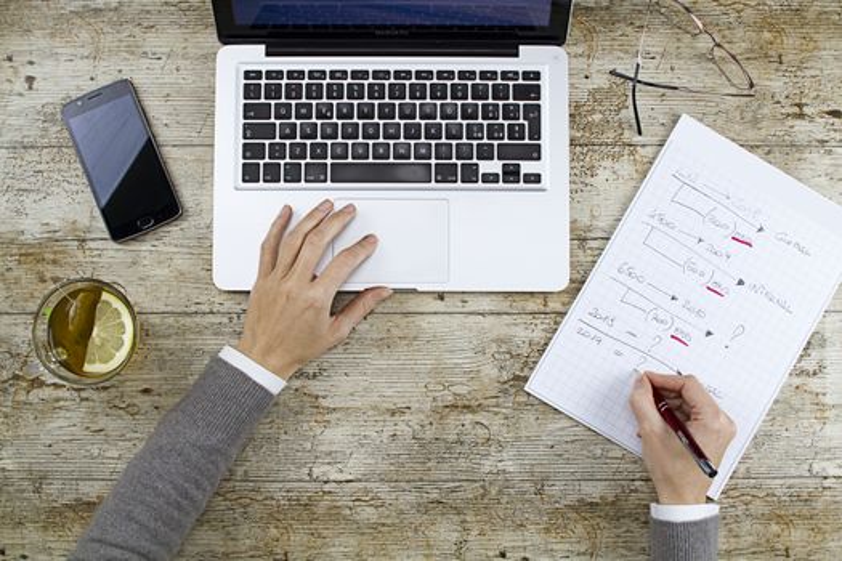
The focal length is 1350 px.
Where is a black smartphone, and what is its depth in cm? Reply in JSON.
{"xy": [121, 161], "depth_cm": 122.9}
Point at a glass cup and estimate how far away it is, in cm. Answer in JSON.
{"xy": [85, 330], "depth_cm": 120.4}
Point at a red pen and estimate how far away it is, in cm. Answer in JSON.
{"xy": [684, 435], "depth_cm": 115.9}
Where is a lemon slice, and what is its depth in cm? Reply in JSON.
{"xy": [109, 335], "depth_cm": 120.8}
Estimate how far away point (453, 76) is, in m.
1.215
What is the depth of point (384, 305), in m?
1.224
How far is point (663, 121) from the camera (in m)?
1.242
